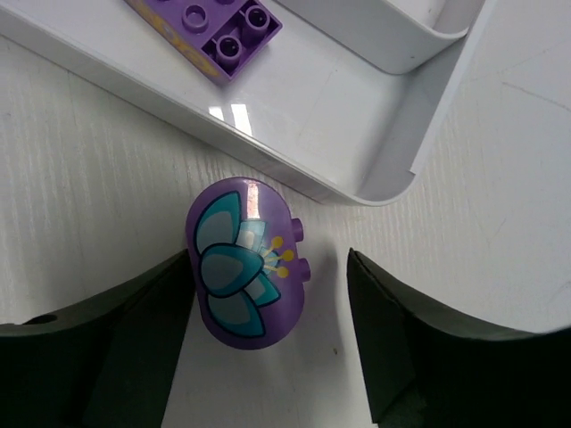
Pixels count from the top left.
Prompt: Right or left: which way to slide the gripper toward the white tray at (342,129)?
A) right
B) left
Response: A)

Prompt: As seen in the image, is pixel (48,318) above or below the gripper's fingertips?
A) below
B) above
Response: A)

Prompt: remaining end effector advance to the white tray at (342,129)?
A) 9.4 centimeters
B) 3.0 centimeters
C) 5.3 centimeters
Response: C)

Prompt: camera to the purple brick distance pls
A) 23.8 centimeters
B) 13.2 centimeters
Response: B)

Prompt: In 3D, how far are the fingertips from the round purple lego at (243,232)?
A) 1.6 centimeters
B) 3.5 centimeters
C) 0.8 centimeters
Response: B)

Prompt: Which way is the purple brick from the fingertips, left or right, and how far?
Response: Left by 1.9 centimeters

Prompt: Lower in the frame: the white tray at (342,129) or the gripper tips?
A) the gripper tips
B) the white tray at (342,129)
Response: A)

